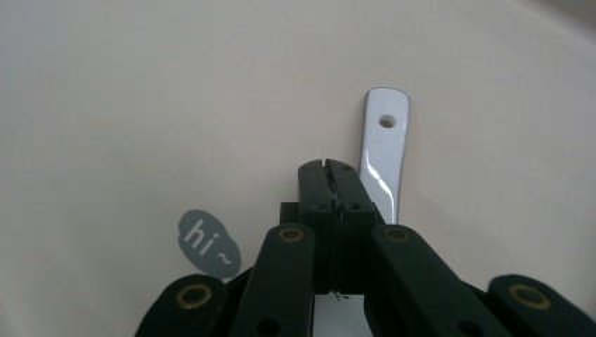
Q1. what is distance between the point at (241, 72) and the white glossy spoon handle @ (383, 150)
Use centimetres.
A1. Around 7.5 cm, point to point.

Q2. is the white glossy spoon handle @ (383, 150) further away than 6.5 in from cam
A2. no

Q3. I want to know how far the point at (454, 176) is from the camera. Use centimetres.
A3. About 11.9 cm from the camera.

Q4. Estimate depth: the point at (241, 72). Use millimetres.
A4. I'd say 144 mm.

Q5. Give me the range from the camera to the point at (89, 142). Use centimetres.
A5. Close to 14.1 cm.

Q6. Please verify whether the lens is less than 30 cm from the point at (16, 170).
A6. yes

